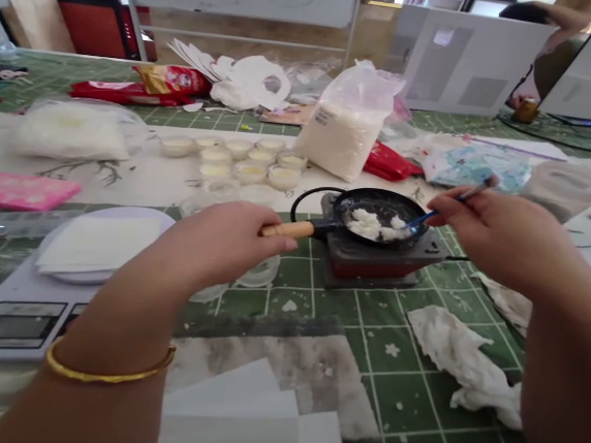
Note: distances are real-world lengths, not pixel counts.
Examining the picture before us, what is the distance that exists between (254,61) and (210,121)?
35.3 centimetres

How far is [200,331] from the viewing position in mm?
343

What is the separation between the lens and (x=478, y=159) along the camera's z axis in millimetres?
517

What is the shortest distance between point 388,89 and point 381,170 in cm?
18.6

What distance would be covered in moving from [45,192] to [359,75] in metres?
0.488

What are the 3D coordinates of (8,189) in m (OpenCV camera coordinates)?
(-0.377, -0.060, 0.460)

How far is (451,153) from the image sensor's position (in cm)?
54.5

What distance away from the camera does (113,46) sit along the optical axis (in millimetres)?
2387

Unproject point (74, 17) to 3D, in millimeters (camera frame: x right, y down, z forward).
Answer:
(-1730, -2090, 2311)

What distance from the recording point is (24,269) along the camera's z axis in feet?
1.148

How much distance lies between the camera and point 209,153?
1.751 ft

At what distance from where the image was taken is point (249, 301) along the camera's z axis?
377 mm

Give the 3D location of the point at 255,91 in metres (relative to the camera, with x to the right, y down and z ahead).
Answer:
(-0.106, -0.445, 0.781)

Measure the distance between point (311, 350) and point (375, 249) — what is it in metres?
0.135

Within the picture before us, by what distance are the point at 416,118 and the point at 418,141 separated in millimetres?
253

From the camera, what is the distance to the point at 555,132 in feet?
2.888

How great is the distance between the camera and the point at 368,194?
373mm
